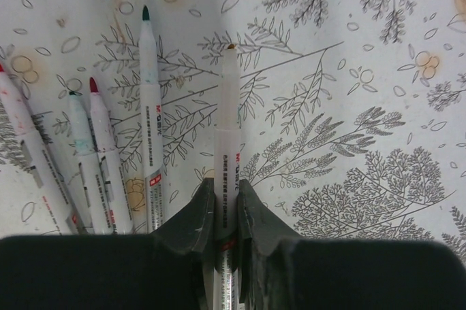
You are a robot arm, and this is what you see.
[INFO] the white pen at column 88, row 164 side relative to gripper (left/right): left
